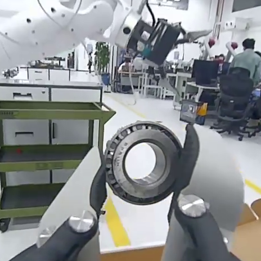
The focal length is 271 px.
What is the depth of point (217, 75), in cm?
448.3
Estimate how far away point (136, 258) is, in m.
0.601
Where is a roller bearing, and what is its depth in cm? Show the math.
Location: (143, 194)
Endpoints: (131, 203), (149, 121)
Apparent size = √((149 − 131)² + (203 − 121)²) = 84 px
Physical size ≈ 4.0 cm
Depth = focal length × physical size / apparent size = 271 × 4.0 / 84 = 12.9 cm
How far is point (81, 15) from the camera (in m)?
0.493
